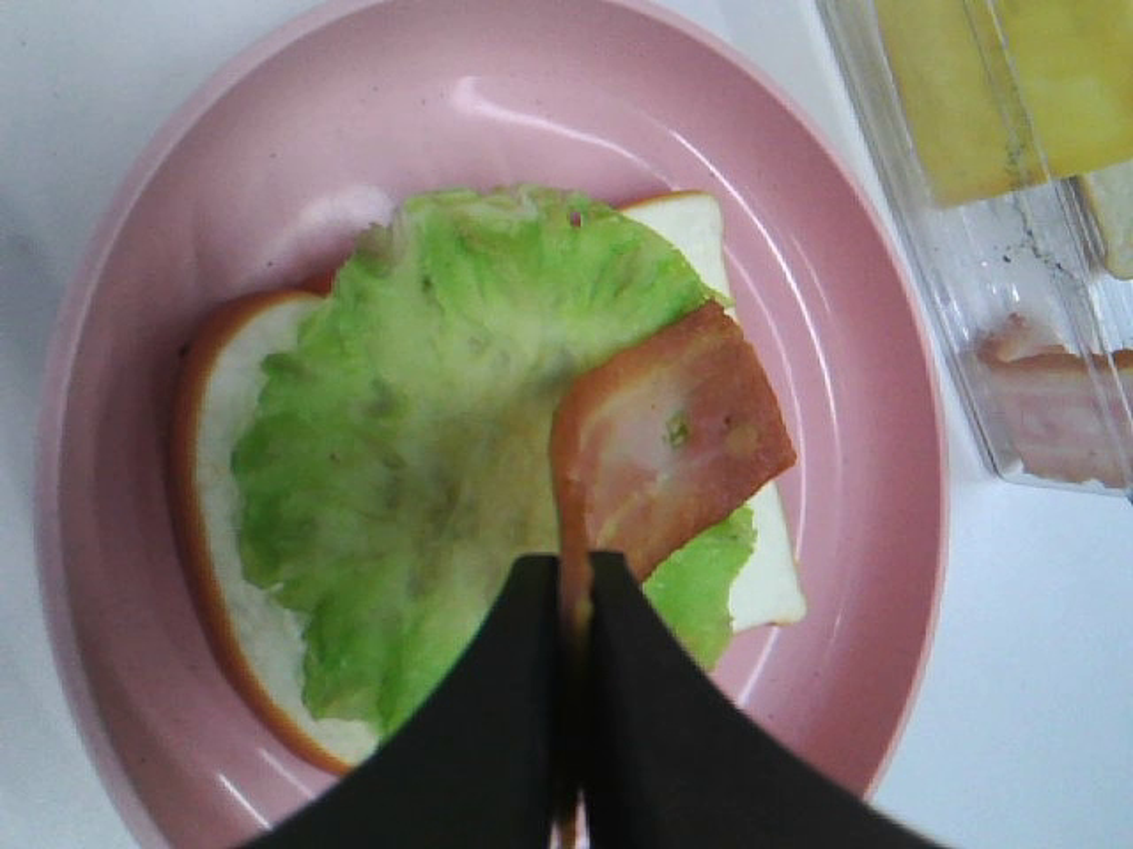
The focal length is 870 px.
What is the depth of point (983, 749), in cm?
28.5
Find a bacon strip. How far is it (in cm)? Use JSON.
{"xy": [670, 434], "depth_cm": 17.6}
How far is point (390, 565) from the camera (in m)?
0.16
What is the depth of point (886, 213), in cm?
28.3
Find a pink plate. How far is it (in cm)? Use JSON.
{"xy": [372, 105], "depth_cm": 18.1}
